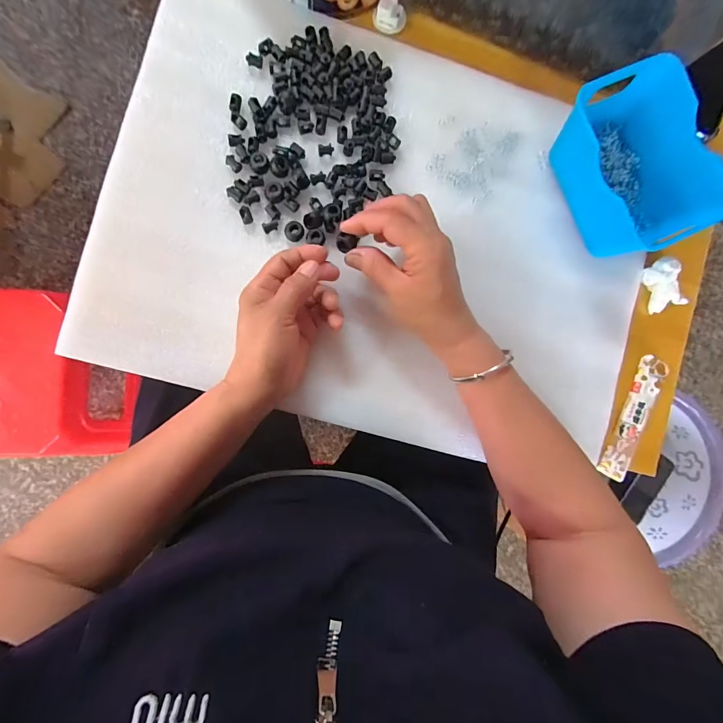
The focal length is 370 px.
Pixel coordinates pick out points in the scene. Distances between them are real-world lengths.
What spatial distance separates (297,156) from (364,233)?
0.117 meters

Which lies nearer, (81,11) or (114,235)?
(114,235)

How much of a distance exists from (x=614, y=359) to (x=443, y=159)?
0.865 feet

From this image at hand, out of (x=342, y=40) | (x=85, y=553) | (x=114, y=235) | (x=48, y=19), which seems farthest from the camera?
(x=48, y=19)

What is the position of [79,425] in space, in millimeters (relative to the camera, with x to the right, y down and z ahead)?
(-442, 102, 570)

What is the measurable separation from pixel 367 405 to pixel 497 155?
27.9 centimetres

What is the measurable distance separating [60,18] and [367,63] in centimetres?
93.2

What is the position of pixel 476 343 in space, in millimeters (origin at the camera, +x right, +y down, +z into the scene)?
(97, -14, 318)

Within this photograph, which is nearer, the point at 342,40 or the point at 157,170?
the point at 157,170

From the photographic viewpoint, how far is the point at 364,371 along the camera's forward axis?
13.71 inches

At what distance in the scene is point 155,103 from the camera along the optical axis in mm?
336

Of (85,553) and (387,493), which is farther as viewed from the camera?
(387,493)

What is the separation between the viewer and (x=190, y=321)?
33.9 cm

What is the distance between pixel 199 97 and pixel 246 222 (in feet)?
0.366

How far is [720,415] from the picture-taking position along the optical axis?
928 mm

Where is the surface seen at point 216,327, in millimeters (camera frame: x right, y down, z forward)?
(-134, -29, 345)

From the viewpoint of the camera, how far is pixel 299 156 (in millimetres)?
361

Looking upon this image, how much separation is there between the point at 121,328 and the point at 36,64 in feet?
3.076

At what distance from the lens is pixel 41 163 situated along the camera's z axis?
877 mm

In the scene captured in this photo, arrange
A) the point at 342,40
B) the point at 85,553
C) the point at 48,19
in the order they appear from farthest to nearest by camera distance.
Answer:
1. the point at 48,19
2. the point at 342,40
3. the point at 85,553

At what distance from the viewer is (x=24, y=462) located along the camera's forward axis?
30.13 inches

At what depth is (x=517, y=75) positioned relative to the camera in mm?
453

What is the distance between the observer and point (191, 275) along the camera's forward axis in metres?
0.340
